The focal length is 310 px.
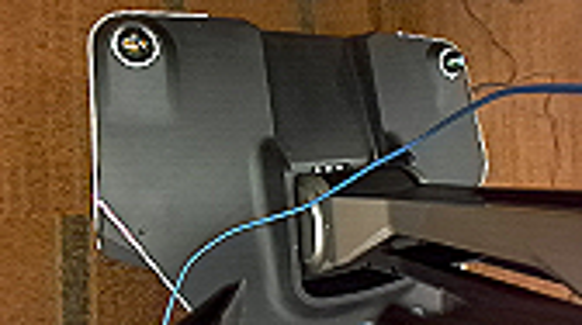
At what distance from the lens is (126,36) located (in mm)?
398

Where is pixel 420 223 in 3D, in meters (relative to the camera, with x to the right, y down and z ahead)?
(0.107, 0.050, 0.257)

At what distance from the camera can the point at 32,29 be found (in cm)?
58.1

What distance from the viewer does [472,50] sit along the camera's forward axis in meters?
0.942

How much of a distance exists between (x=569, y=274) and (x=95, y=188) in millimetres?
423

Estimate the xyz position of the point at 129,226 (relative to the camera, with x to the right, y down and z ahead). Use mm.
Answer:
(-197, 78, 384)

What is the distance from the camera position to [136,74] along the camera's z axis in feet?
1.347

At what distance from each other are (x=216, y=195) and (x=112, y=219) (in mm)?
125

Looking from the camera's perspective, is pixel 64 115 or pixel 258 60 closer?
pixel 258 60

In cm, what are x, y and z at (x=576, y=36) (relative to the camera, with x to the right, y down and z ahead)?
(103.5, -45.9, 113.5)

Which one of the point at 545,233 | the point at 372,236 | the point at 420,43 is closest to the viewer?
the point at 545,233

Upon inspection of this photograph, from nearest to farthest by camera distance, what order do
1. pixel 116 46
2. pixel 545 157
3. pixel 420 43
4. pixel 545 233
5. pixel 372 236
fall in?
pixel 545 233 < pixel 372 236 < pixel 116 46 < pixel 420 43 < pixel 545 157

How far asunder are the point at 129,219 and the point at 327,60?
0.392m

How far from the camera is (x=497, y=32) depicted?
95.0 cm

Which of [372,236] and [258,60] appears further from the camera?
[258,60]

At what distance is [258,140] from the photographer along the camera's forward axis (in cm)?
44.3

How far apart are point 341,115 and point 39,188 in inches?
23.27

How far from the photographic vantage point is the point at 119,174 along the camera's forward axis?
1.284 feet

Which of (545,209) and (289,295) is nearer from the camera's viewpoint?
(545,209)

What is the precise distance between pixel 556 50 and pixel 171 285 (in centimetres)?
139.1

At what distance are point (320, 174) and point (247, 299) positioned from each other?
0.182 meters

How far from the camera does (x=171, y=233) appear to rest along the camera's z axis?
0.394 meters

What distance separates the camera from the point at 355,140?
0.522 m
